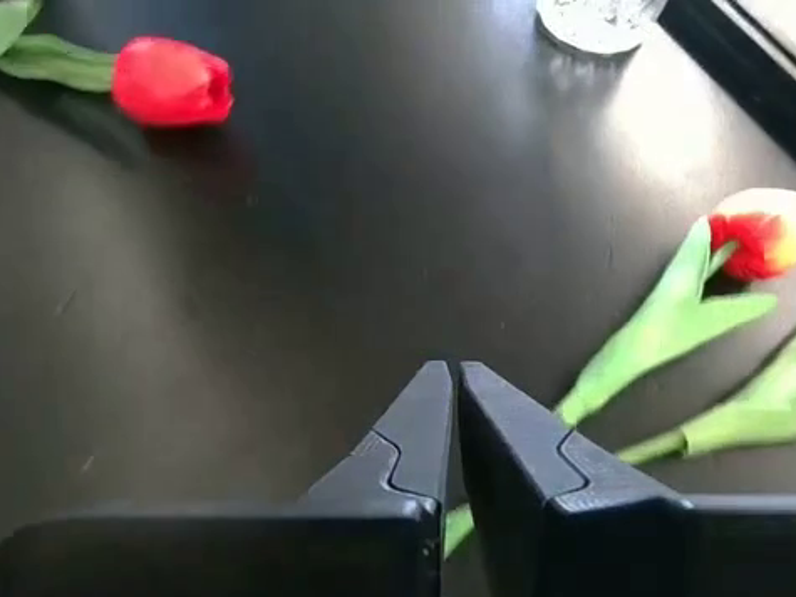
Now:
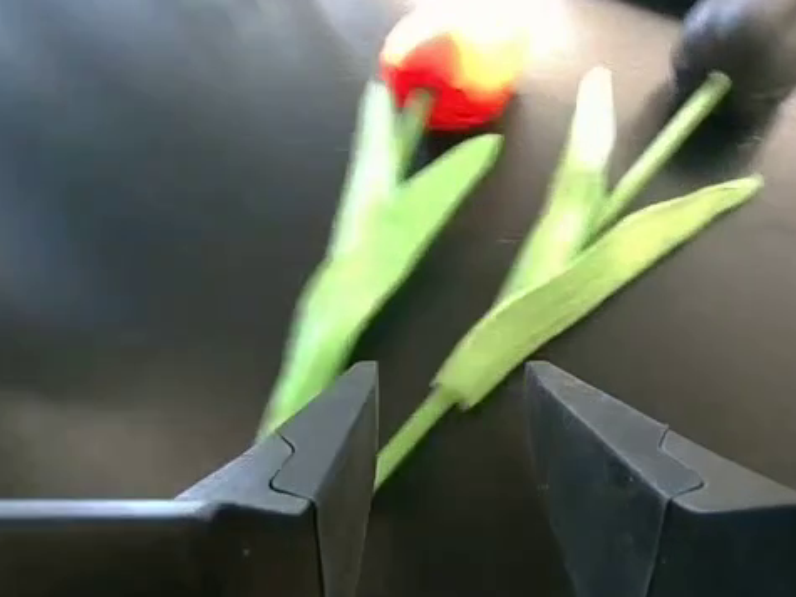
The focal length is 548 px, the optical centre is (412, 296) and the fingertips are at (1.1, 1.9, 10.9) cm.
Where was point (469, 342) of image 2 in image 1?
[713, 416]
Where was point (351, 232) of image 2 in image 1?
[658, 309]
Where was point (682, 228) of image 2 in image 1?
out of view
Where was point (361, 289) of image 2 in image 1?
[656, 348]
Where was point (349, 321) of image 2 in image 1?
[642, 363]
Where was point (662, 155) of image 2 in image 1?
out of view
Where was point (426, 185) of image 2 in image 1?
[722, 308]
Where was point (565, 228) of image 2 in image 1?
[793, 381]
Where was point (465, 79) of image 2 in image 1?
[775, 252]
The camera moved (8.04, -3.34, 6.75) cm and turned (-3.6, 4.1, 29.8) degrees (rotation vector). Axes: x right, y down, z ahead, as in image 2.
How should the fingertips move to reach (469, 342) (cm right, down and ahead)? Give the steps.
Same point in image 1: (713, 416)
Lens distortion: small
Corrected for the turn = (713, 416) rotated by (3.6, -4.1, -29.8) degrees = (675, 230)
Disparity in x = 675 − 469 = 206 px
Pixels from centre = 675 − 412 = 263 px
Depth = (focal length × move right − pixels from centre × move ahead) / disparity = (548 × 8.04 − 263 × 6.75) / 206 = (4405.92 − 1775.25) / 206 = 2630.67 / 206 = 12.8 cm
Right of the camera = (x − centre x) × depth / focal length = (469 − 412) × 12.8 / 548 = 1.3 cm
Down from the camera = (y − centre y) × depth / focal length = (342 − 296) × 12.8 / 548 = 1.1 cm
From the fingertips = (right, down, depth) − fingertips = (1.3, 1.1, 12.8) − (1.1, 1.9, 10.9) = (0.2, -0.8, 1.9) cm
Would closing now pinch that exact spot? no
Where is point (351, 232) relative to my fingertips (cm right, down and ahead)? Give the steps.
Same point in image 1: (658, 309)
Lens distortion: small
Corrected for the turn = (658, 309) rotated by (3.6, -4.1, -29.8) degrees = (582, 165)
Disparity in x = 582 − 351 = 231 px
Pixels from centre = 582 − 412 = 170 px
Depth = (focal length × move right − pixels from centre × move ahead) / disparity = (548 × 8.04 − 170 × 6.75) / 231 = (4405.92 − 1147.5) / 231 = 3258.42 / 231 = 14.1 cm
Right of the camera = (x − centre x) × depth / focal length = (351 − 412) × 14.1 / 548 = -1.6 cm
Down from the camera = (y − centre y) × depth / focal length = (232 − 296) × 14.1 / 548 = -1.6 cm
From the fingertips = (right, down, depth) − fingertips = (-1.6, -1.6, 14.1) − (1.1, 1.9, 10.9) = (-2.7, -3.5, 3.2) cm
Would closing now pinch that exact spot? no
